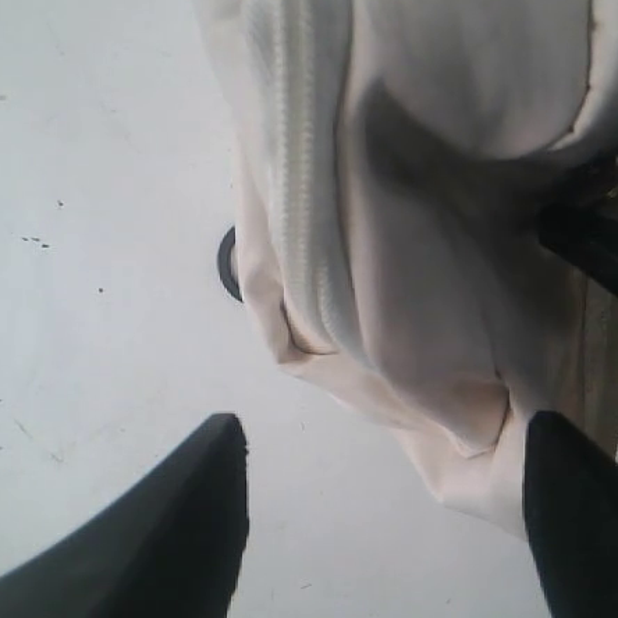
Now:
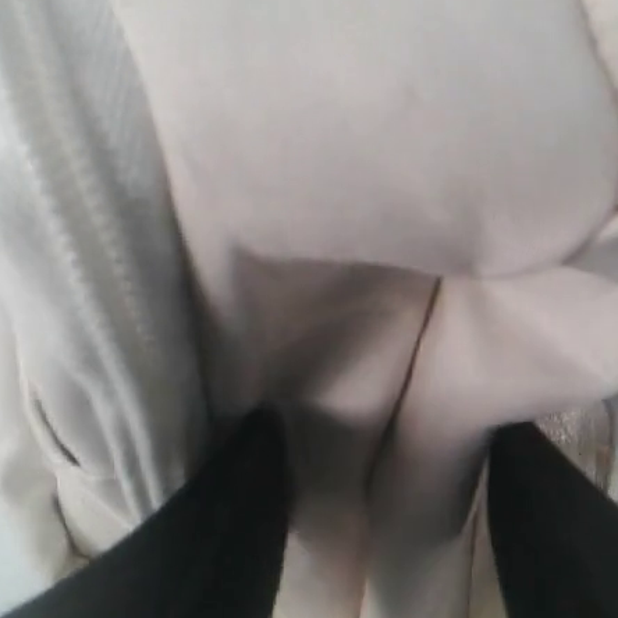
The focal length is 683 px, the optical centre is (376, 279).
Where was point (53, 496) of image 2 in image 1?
[281, 302]
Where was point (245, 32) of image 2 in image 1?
out of view
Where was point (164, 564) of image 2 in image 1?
on the gripper
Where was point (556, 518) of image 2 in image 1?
on the gripper
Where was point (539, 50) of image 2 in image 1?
out of view
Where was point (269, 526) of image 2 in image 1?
on the gripper
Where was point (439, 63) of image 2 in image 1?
out of view
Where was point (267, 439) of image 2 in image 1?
on the gripper
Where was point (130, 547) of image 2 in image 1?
on the gripper
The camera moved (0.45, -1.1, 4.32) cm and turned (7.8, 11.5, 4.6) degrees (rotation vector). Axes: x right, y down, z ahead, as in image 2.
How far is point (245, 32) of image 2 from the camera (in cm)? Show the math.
Match in image 1: out of view, so can't triangulate
Depth ~ 8.7 cm
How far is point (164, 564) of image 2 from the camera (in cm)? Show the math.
Match in image 1: it moves with the camera, so can't triangulate
Depth ~ 7.3 cm
